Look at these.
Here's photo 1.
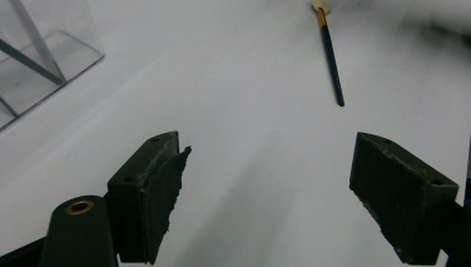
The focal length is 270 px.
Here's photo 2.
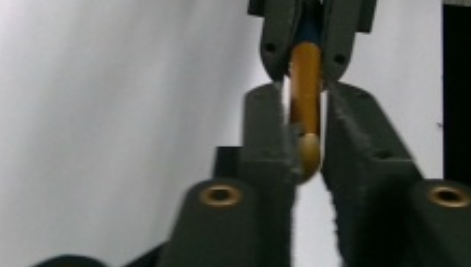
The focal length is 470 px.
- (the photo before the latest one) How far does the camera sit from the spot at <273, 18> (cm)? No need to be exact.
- 30 centimeters.
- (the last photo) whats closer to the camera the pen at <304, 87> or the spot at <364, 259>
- The spot at <364, 259>.
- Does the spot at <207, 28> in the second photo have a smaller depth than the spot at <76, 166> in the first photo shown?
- No.
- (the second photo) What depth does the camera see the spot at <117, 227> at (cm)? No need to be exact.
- 20 centimeters.
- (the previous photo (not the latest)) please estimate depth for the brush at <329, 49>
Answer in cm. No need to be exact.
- 28 centimeters.
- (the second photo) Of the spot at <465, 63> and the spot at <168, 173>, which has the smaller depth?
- The spot at <168, 173>.
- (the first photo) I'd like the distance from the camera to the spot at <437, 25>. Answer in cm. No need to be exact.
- 34 centimeters.
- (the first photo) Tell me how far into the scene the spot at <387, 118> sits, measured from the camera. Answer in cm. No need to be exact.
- 24 centimeters.
